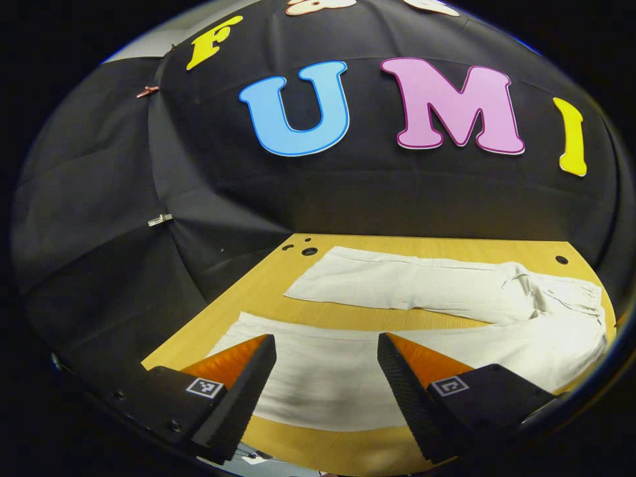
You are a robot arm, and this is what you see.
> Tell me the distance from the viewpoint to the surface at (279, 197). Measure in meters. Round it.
Approximately 0.70 meters.
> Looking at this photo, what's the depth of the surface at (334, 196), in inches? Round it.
I'd say 25 inches.
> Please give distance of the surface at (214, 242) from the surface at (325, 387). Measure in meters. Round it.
roughly 0.75 meters
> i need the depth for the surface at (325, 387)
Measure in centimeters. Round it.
25 centimeters or so.
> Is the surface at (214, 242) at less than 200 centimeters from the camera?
Yes.
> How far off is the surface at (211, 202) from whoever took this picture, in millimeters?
The depth is 759 millimeters.
